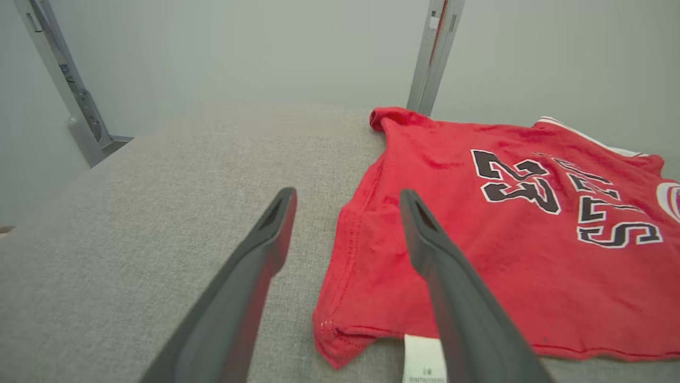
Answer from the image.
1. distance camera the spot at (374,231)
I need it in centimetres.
Looks like 20.2 centimetres.
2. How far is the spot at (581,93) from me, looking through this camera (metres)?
The spot at (581,93) sits about 0.653 metres away.
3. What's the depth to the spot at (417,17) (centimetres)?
Depth: 60.3 centimetres.
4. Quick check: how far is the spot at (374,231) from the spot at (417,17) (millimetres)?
About 603 millimetres.
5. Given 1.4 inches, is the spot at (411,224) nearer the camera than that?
Nope.
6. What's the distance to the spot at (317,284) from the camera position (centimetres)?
Roughly 18.1 centimetres.
